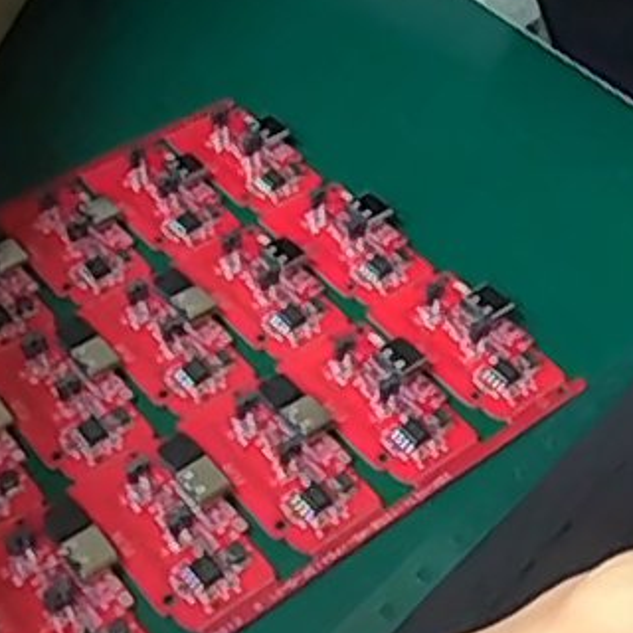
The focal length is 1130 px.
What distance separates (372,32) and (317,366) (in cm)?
15.3

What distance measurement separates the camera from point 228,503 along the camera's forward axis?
19.1 cm

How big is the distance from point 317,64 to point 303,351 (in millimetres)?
144

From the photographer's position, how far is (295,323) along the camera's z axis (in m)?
0.22

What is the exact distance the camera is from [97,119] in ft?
1.04

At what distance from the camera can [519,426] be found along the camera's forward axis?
20.4cm

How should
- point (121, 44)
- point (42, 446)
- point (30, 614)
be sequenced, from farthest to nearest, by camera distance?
point (121, 44) → point (42, 446) → point (30, 614)

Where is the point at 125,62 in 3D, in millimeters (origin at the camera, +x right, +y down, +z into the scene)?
(-54, -72, 318)

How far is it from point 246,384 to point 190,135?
78 mm

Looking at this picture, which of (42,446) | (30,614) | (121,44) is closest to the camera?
(30,614)

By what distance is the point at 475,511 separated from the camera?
7.53 inches

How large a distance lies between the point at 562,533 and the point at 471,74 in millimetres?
184

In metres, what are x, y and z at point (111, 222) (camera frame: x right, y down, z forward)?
(-0.044, -0.020, 0.240)

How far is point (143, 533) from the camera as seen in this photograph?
18.8 centimetres

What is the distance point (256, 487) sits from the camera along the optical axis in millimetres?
194

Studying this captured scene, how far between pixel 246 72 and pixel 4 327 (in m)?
0.14

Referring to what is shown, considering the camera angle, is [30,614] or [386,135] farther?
[386,135]

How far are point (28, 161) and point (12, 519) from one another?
0.14 m

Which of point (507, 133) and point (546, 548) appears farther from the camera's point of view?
point (507, 133)

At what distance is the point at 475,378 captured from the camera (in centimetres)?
21.0

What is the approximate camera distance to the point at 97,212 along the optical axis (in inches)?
9.55

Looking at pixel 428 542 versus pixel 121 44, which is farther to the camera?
pixel 121 44

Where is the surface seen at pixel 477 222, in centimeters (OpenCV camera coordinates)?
(4.7, -2.8, 33.1)
